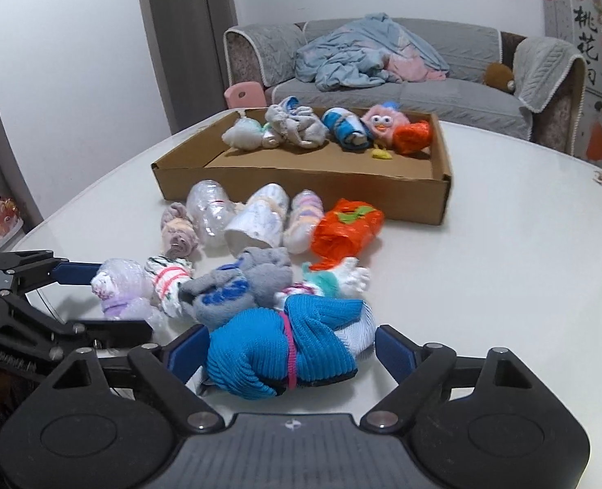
Input: Hey, which is nearer the camera, the grey sock roll at (x=241, y=289) or the grey sofa at (x=396, y=89)?
Output: The grey sock roll
Input: Is the distance from the camera to the pink plush toy at (x=384, y=120) smaller than the distance from the camera to the shallow cardboard box at (x=294, y=179)?
Output: No
Input: Can you estimate how far the grey sock roll at (x=241, y=289) is from the pink plush toy at (x=384, y=120)?
Output: 32cm
Input: Okay, the blue knitted sock roll at (x=282, y=350) versus the spot at pixel (x=462, y=31): which one's closer to the camera?
Output: The blue knitted sock roll at (x=282, y=350)
Input: Need depth of the spot at pixel (x=116, y=330) from the camera.
Output: 14cm
Input: how far away is the spot at pixel (x=241, y=364) from the camera in this shot
Output: 12cm
